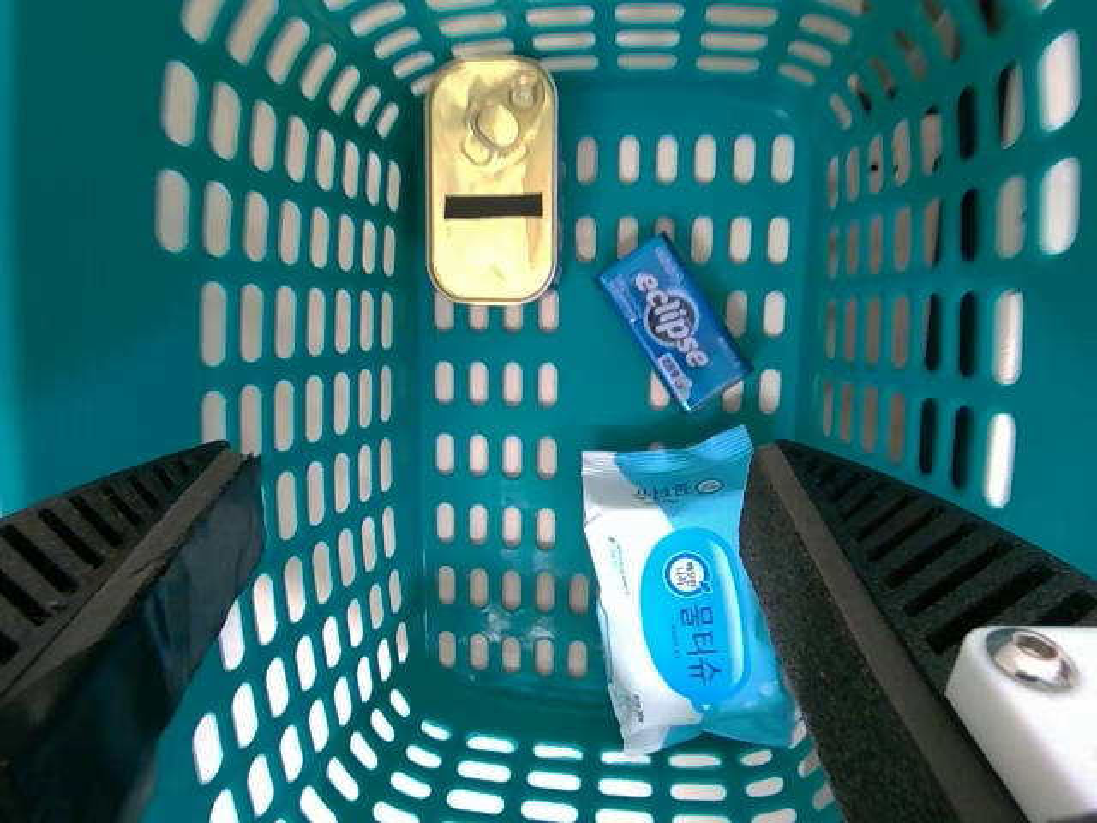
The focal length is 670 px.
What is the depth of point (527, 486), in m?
0.347
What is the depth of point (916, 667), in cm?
6.9
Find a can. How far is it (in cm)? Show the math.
Location: (492, 179)
Edge pixels: (491, 57), (491, 304)
Span in the image = 304 - 57 = 247 px
True span ≈ 10.1 cm
Distance from the camera = focal length × true span / span in the image = 670 × 10.1 / 247 = 27.4 cm
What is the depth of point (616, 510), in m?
0.298
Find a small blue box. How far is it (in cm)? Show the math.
Location: (677, 323)
Edge pixels: (629, 254), (719, 392)
Span in the image = √((719 - 629)² + (392 - 254)²) = 165 px
True span ≈ 7.5 cm
Distance from the camera = focal length × true span / span in the image = 670 × 7.5 / 165 = 30.5 cm
